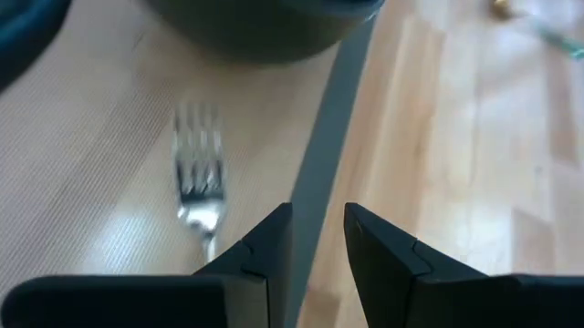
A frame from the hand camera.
need to line the fingers up with the silver fork at 197,146, which way, left or right? Tell me briefly.
The silver fork at 197,146? left.

Estimate the vertical offset, in the gripper's own frame, from the end-effector axis to the silver fork at 197,146. In centimeters, please. Tell me briefly.
Should be 0.8cm up.

